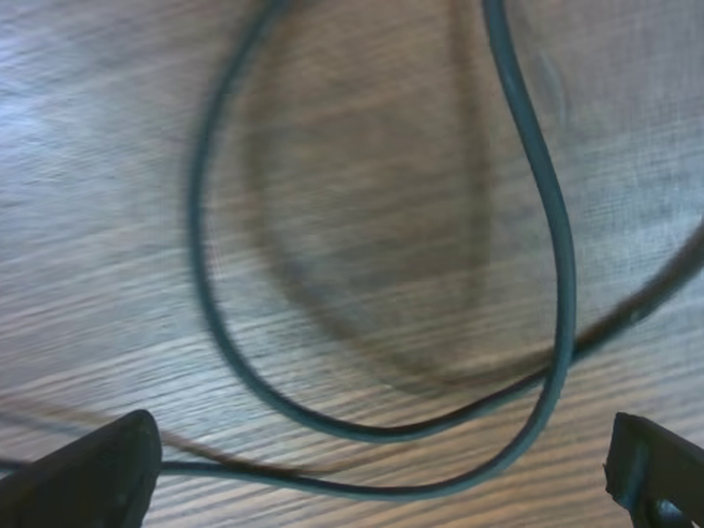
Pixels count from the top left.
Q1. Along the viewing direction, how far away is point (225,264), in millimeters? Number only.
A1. 120

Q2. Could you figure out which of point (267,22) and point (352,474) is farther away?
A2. point (352,474)

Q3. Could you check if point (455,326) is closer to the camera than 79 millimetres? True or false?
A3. false

